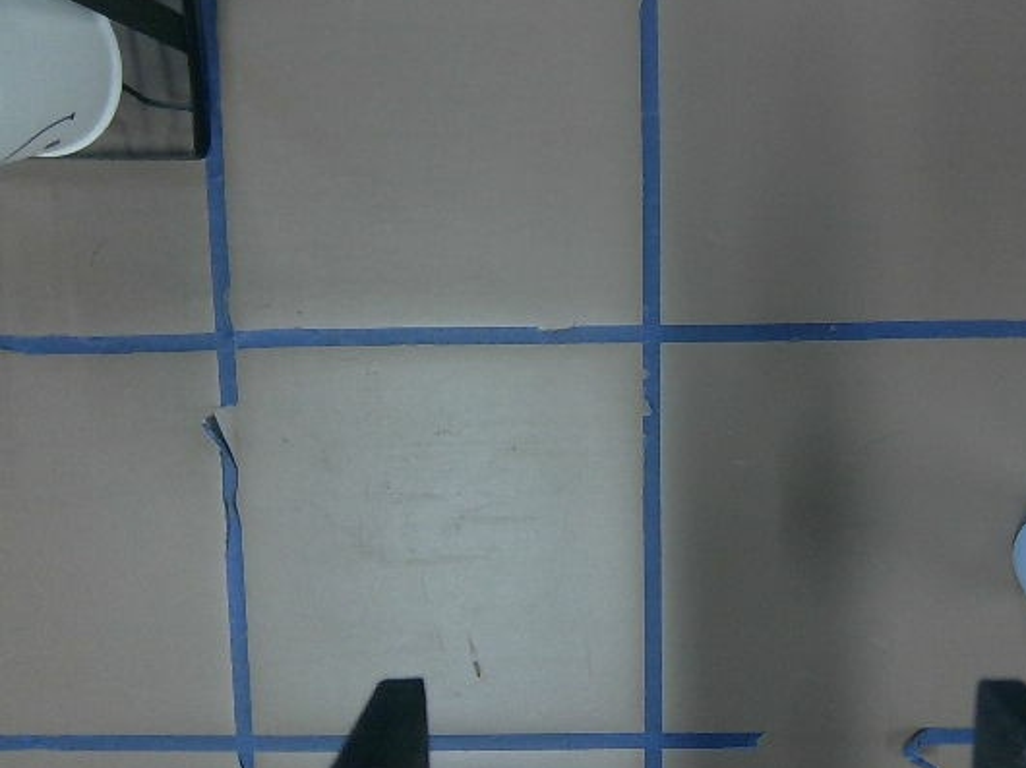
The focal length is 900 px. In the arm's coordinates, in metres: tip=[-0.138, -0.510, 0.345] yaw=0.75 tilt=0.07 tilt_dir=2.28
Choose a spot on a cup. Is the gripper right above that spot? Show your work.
Cup: at (59, 47)
Where the gripper would land: (650, 452)
Offset right in the image: about -0.254 m
Offset up in the image: about 0.197 m
Image right, in the arm's axes = (cos(yaw), sin(yaw)) = (cos(0.75), sin(0.75)) = (0.732, 0.682)
Image up, in the arm's axes = (-sin(yaw), cos(yaw)) = (-0.682, 0.732)
Move = offset right * image right + offset up * image up = -0.254 * (0.732, 0.682) + 0.197 * (-0.682, 0.732) = (-0.320, -0.029) m
New position = tip + move = (-0.138, -0.510) + (-0.320, -0.029) = (-0.458, -0.539) m
Length of the move = sqrt((-0.320)^2 + (-0.029)^2) = 0.321 m
Lined up (within 0.02 m)? 0.321 >= 0.02, so no
